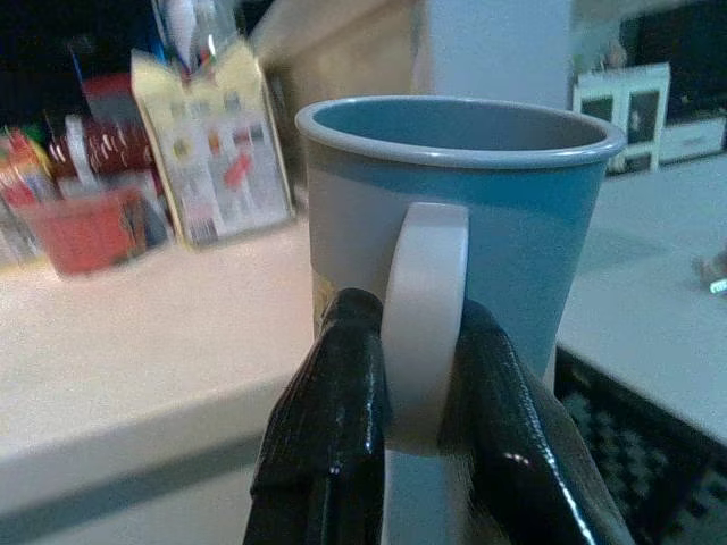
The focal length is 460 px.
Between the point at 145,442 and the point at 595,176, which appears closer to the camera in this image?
the point at 595,176

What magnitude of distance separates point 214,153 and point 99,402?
1.065 feet

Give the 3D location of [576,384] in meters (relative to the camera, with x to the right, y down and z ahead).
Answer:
(0.169, 0.089, 0.369)

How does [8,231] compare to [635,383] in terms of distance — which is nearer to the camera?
[635,383]

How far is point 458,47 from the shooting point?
9.45 inches

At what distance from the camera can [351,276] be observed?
116 millimetres

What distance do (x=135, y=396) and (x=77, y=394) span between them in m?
0.038

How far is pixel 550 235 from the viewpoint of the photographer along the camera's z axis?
0.106m

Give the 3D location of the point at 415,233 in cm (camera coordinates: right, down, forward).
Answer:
(0.9, -0.7, 8.4)

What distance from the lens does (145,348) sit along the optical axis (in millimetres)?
314

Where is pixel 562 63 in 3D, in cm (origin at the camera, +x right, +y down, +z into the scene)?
(11.3, -12.1, 26.3)

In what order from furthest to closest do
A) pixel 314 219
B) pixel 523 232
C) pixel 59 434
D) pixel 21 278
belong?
pixel 21 278, pixel 59 434, pixel 314 219, pixel 523 232

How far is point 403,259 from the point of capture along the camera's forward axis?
7.8 cm

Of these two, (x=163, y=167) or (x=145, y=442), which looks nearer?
(x=145, y=442)

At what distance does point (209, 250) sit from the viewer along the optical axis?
500 millimetres

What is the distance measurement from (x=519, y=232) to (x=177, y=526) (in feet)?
0.961

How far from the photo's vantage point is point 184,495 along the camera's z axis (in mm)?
280

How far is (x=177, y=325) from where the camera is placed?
1.124ft

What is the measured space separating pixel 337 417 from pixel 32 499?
10.33 inches

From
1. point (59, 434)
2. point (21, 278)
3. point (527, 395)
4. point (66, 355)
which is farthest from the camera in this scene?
point (21, 278)

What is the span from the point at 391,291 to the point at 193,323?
0.986ft

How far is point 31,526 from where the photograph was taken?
0.247m

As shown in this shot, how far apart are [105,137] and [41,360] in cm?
32.3
